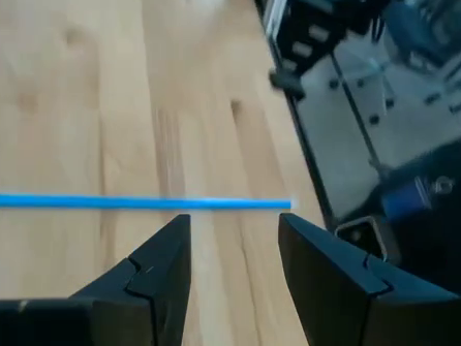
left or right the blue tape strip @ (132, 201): left
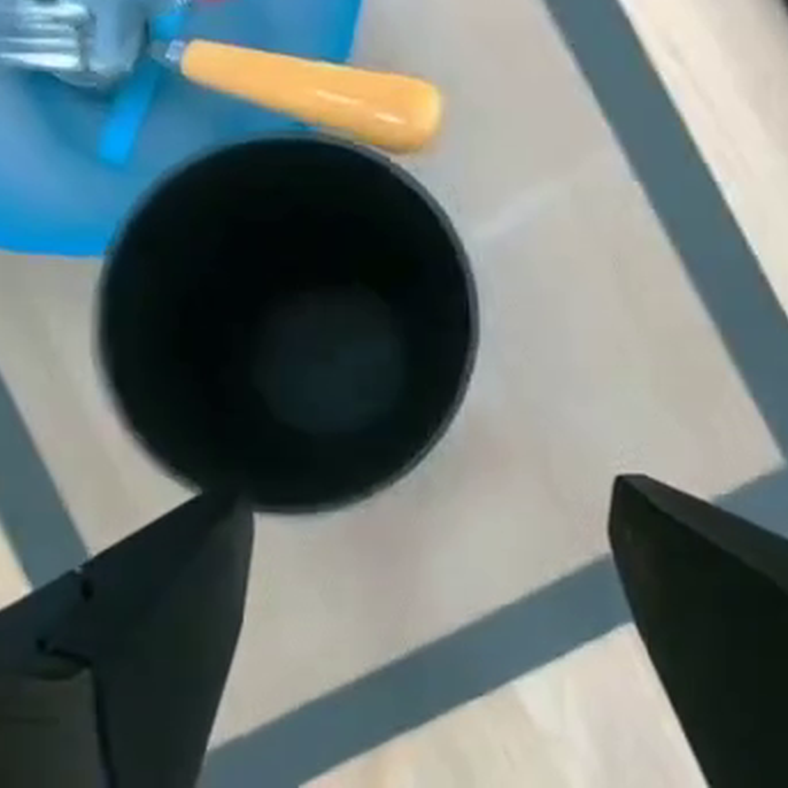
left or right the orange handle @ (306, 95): left
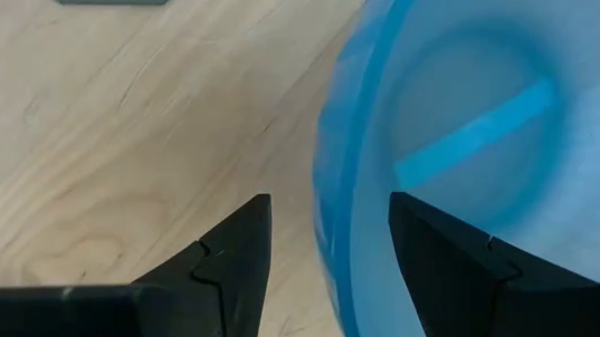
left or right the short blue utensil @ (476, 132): right
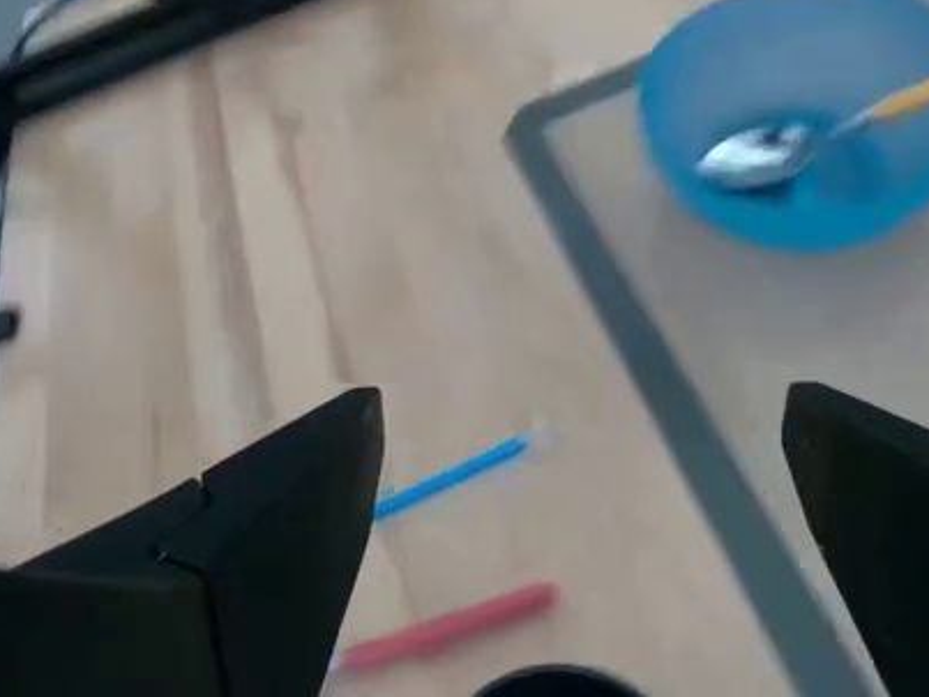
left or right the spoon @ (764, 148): right
